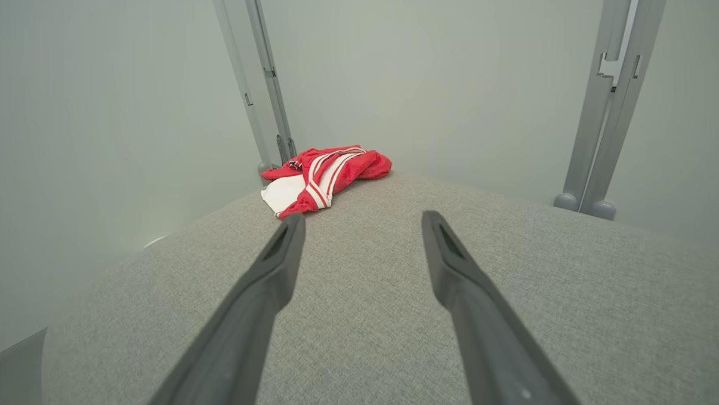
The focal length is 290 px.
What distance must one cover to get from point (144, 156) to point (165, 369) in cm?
65.2

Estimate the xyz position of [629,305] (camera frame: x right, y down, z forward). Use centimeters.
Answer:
(20.1, 7.7, 21.8)

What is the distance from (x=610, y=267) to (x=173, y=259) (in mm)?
457

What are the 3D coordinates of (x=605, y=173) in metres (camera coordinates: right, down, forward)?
(0.452, -0.053, 0.542)

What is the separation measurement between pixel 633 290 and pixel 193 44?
0.924 m

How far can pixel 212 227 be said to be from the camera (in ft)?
1.353

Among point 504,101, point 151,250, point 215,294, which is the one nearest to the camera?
point 215,294

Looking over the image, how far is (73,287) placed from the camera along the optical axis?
66.1 centimetres

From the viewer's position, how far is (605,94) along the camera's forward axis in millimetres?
492

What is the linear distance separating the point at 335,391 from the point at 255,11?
1.109 meters

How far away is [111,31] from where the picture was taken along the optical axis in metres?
0.594

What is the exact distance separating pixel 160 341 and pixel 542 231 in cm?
38.2

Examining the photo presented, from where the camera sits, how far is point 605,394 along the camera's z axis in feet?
0.557

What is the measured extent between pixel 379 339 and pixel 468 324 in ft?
0.548

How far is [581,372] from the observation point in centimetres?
18.2

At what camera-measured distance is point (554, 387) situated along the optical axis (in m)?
0.055

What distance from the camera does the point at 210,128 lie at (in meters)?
0.798

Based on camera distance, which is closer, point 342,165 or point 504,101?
point 342,165

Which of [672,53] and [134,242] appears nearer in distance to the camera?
[672,53]

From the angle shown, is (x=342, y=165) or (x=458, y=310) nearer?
(x=458, y=310)

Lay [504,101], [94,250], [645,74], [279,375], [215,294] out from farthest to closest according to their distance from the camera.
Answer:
[94,250] → [504,101] → [645,74] → [215,294] → [279,375]

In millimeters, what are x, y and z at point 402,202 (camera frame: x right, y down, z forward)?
(56, 1, 390)

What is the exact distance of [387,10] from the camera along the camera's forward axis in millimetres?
685
